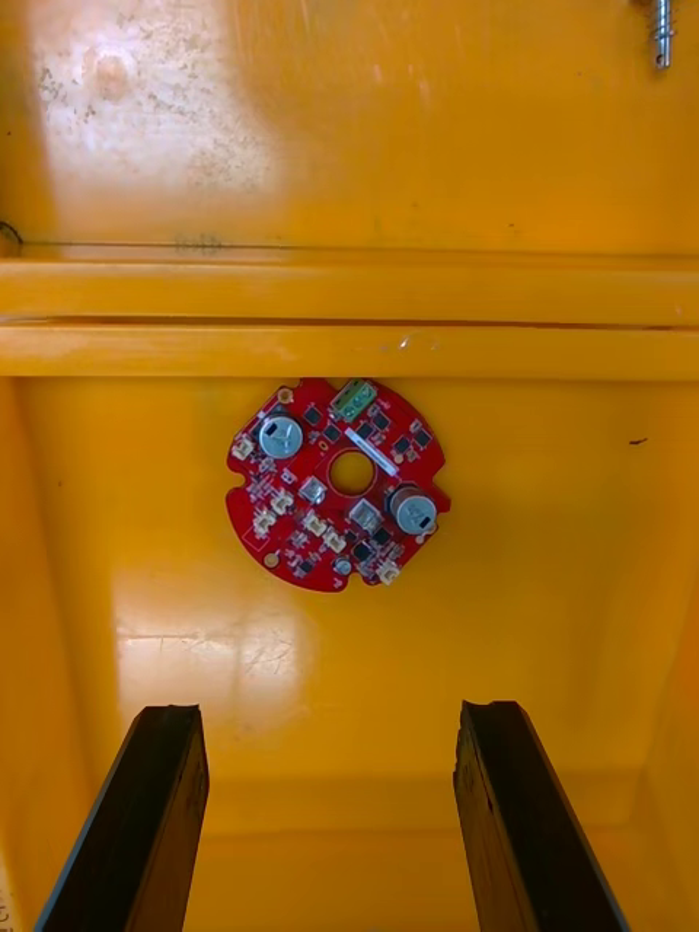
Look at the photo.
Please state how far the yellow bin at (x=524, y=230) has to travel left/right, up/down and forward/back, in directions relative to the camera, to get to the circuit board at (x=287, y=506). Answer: Left by 92mm / down by 107mm / forward by 20mm
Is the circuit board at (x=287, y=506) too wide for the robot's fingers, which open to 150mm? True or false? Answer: False
